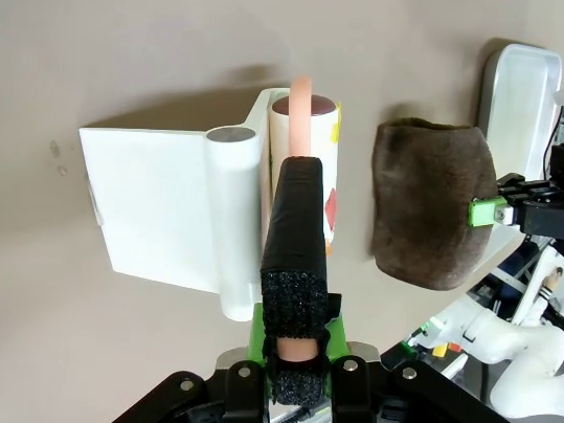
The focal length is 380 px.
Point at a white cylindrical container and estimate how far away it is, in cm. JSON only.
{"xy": [232, 147], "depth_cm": 16.0}
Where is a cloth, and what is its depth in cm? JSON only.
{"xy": [432, 168], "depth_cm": 31.6}
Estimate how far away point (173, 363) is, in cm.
32.0
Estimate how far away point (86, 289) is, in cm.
24.5
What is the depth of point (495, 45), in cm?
38.9
